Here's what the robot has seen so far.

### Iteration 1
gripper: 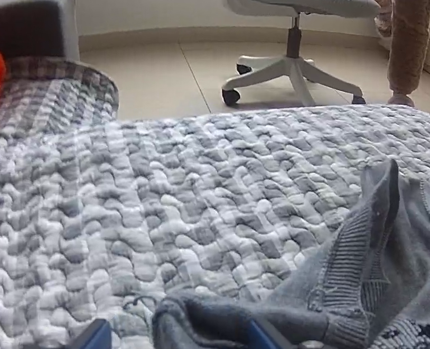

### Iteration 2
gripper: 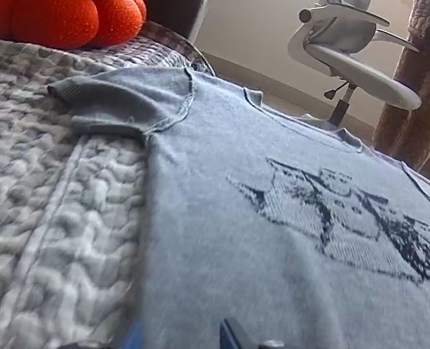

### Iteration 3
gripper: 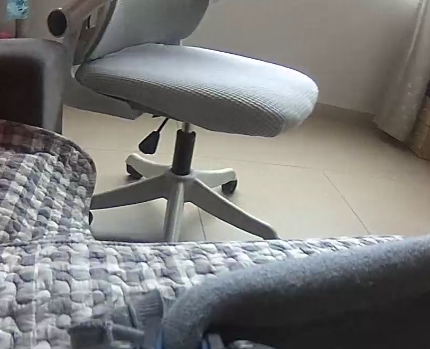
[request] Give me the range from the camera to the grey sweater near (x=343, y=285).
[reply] 147 millimeters
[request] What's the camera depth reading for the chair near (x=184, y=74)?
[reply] 764 millimeters
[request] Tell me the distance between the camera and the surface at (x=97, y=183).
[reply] 1252 millimeters
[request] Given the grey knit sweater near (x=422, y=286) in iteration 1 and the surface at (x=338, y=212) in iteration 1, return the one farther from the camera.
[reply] the surface at (x=338, y=212) in iteration 1
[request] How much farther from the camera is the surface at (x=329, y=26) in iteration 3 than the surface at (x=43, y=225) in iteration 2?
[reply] 1868 millimeters
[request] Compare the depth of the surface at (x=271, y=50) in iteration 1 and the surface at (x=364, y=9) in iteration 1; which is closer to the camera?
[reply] the surface at (x=364, y=9) in iteration 1
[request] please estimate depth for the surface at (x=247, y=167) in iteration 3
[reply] 1559 millimeters
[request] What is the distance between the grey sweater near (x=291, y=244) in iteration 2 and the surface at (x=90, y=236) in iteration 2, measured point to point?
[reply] 142 millimeters
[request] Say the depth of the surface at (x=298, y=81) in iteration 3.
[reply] 883 millimeters
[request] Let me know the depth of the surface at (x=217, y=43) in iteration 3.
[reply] 2068 millimeters
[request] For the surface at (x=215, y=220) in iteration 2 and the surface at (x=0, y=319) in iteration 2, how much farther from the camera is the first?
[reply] 113 millimeters
